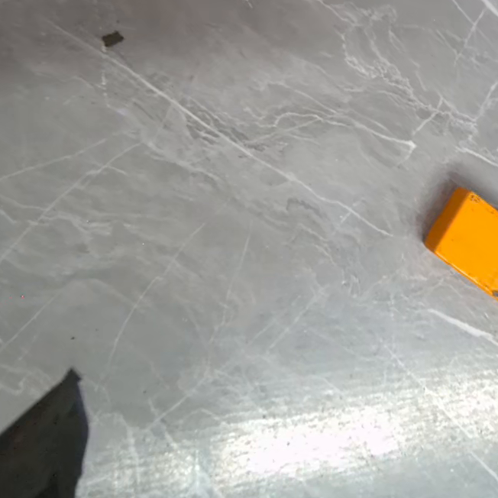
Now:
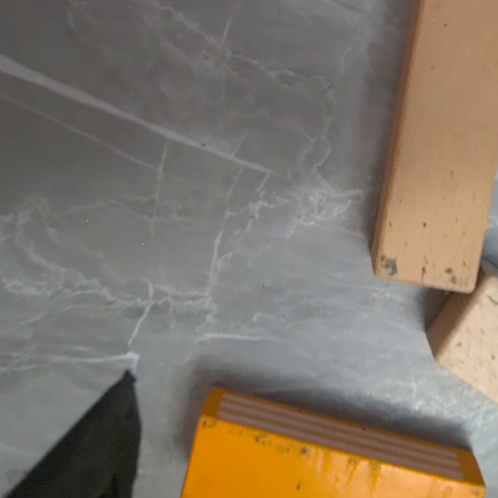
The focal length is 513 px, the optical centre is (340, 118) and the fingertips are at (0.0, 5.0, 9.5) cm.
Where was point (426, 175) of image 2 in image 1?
out of view
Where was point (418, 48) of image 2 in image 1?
out of view
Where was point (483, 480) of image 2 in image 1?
out of view
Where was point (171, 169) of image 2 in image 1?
[481, 27]
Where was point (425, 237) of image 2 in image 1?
out of view
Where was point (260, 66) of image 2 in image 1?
out of view
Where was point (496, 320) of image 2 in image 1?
out of view
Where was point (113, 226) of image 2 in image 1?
[432, 48]
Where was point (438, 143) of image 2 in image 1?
out of view
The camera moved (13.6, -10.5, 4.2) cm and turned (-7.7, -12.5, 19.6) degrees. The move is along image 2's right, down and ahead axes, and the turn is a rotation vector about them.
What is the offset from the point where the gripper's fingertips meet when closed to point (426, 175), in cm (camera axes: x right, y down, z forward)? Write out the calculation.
Match in image 1: out of view, so can't triangulate
Estimated depth ≈ 14.0 cm
Right of the camera ≈ 2.4 cm
Down from the camera ≈ 1.4 cm
Offset = (right, down, depth) − fingertips = (2.4, 1.4, 14.0) − (0.0, 5.0, 9.5) = (2.4, -3.6, 4.5) cm
Between the fingers? no
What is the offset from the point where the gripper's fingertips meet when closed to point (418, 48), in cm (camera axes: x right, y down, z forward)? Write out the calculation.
Match in image 1: out of view, so can't triangulate
Estimated depth ≈ 13.7 cm
Right of the camera = (x − centre x) × depth / focal length = (418 − 340) × 13.7 / 513 = 2.1 cm
Down from the camera = (y − centre y) × depth / focal length = (48 − 118) × 13.7 / 513 = -1.9 cm
Offset = (right, down, depth) − fingertips = (2.1, -1.9, 13.7) − (0.0, 5.0, 9.5) = (2.1, -6.9, 4.2) cm
Between the fingers? no
